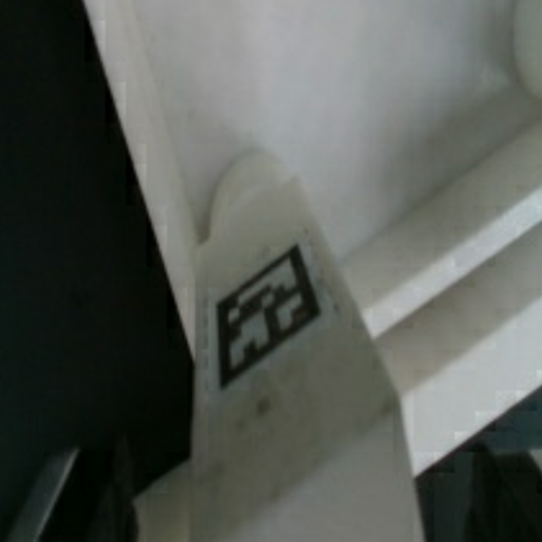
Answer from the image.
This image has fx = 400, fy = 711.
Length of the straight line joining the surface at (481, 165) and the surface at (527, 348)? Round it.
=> 4 cm.
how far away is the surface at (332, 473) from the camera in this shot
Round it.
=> 6 cm.
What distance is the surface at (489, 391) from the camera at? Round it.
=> 14 cm.
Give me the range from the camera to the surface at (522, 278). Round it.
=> 14 cm.
